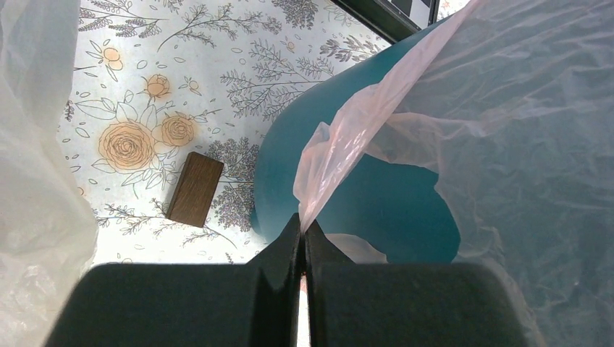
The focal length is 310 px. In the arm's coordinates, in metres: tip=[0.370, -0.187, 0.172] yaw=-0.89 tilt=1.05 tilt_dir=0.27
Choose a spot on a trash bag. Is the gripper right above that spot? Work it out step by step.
Trash bag: at (455, 100)
Going straight down, the gripper lands at: (208, 203)
Error right in the image ≈ 0.058 m
Error up in the image ≈ 0.056 m
Image right, in the arm's axes = (cos(yaw), sin(yaw)) = (cos(-0.89), sin(-0.89)) = (0.629, -0.777)
Image up, in the arm's axes = (-sin(yaw), cos(yaw)) = (0.777, 0.629)
Move = error right × image right + error up × image up = 0.058 × (0.629, -0.777) + 0.056 × (0.777, 0.629) = (0.080, -0.010) m
New position = tip + move = (0.370, -0.187) + (0.080, -0.010) = (0.450, -0.197) m
Distance to move = √(0.080² + (-0.010)²) = 0.081 m
Lined up (within 0.02 m)? 0.081 ≥ 0.02, so no
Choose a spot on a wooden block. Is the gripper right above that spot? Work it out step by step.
Wooden block: at (197, 184)
Going straight down, the gripper lands at: (208, 203)
Error right in the image ≈ -0.010 m
Error up in the image ≈ 0.016 m
Image right, in the arm's axes = (cos(yaw), sin(yaw)) = (cos(-0.89), sin(-0.89)) = (0.629, -0.777)
Image up, in the arm's axes = (-sin(yaw), cos(yaw)) = (0.777, 0.629)
Move = error right × image right + error up × image up = -0.010 × (0.629, -0.777) + 0.016 × (0.777, 0.629) = (0.006, 0.018) m
New position = tip + move = (0.370, -0.187) + (0.006, 0.018) = (0.376, -0.169) m
Distance to move = √(0.006² + 0.018²) = 0.019 m
Lined up (within 0.02 m)? 0.019 < 0.02, so yes
